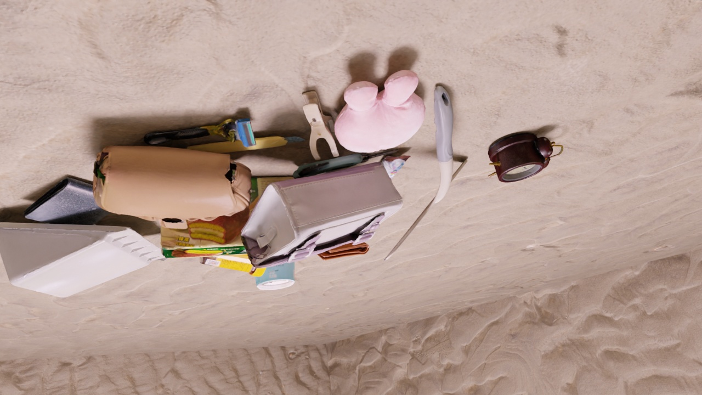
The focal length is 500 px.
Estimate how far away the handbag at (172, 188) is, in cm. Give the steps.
Opposite edges: (93, 183), (250, 183)
Physical size parallel to the image plane ≈ 20.9 cm
Size in pixels = 250 − 93 = 157 px
Distance from the camera = focal length × physical size ÷ size in pixels = 500 × 20.9 ÷ 157 = 66.6 cm
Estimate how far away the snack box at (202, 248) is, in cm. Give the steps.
Opposite edges: (162, 250), (292, 177)
Physical size parallel to the image plane ≈ 23.9 cm
Size in pixels = √((292 − 162)² + (250 − 177)²) = 149 px
Distance from the camera = focal length × physical size ÷ size in pixels = 500 × 23.9 ÷ 149 = 80.2 cm
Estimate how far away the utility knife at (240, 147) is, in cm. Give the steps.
Opposite edges: (193, 149), (302, 138)
Physical size parallel to the image plane ≈ 15.1 cm
Size in pixels = √((302 − 193)² + (149 − 138)²) = 110 px
Distance from the camera = focal length × physical size ÷ size in pixels = 500 × 15.1 ÷ 110 = 68.6 cm
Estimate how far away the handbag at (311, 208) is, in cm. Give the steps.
Opposite edges: (241, 237), (401, 195)
Physical size parallel to the image plane ≈ 24.0 cm
Size in pixels = √((401 − 241)² + (237 − 195)²) = 165 px
Distance from the camera = focal length × physical size ÷ size in pixels = 500 × 24.0 ÷ 165 = 72.7 cm
